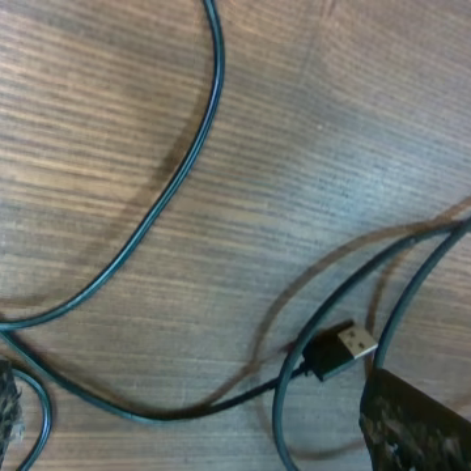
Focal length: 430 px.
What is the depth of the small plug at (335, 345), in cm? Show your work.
True size ≈ 1.6 cm
Edge pixels: (326, 329), (347, 365)
Size in the image = sqrt((347 - 326)^2 + (365 - 329)^2) = 42 px
Distance = focal length * true size / size in the image = 430 * 1.6 / 42 = 16.4 cm
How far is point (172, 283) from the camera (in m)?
0.149
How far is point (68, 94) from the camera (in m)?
0.122
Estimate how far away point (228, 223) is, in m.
0.149
